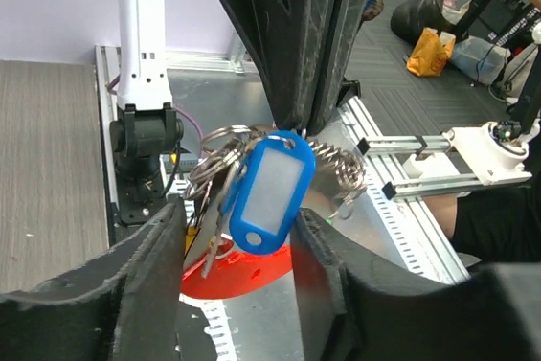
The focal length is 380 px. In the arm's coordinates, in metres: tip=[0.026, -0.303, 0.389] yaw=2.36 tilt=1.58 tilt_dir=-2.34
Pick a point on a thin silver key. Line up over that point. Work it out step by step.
Thin silver key: pixel (220, 223)
Going straight down, the gripper lands at: (239, 212)
Offset right in the image ≈ -0.008 m
Offset up in the image ≈ -0.009 m
Image right, in the arm's axes = (cos(yaw), sin(yaw)) = (cos(2.36), sin(2.36)) = (-0.710, 0.704)
Image up, in the arm's axes = (-sin(yaw), cos(yaw)) = (-0.704, -0.710)
Move = offset right × image right + offset up × image up = -0.008 × (-0.710, 0.704) + (-0.009) × (-0.704, -0.710) = (0.012, 0.001) m
Goal = tip + move = (0.026, -0.303) + (0.012, 0.001) = (0.038, -0.302) m
Distance to move = √(0.012² + 0.001²) = 0.012 m
Lined up before the move (within 0.02 m)? 0.012 < 0.02, so yes
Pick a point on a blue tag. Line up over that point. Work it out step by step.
Blue tag: pixel (271, 186)
Going straight down, the gripper lands at: (239, 212)
Offset right in the image ≈ 0.005 m
Offset up in the image ≈ -0.005 m (as if seen from straight overhead; perspective puts the point's pixel above the landing spot)
Image right, in the arm's axes = (cos(yaw), sin(yaw)) = (cos(2.36), sin(2.36)) = (-0.710, 0.704)
Image up, in the arm's axes = (-sin(yaw), cos(yaw)) = (-0.704, -0.710)
Move = offset right × image right + offset up × image up = 0.005 × (-0.710, 0.704) + (-0.005) × (-0.704, -0.710) = (0.000, 0.007) m
Goal = tip + move = (0.026, -0.303) + (0.000, 0.007) = (0.026, -0.296) m
Distance to move = √(0.000² + 0.007²) = 0.007 m
Lined up before the move (within 0.02 m)? 0.007 < 0.02, so yes
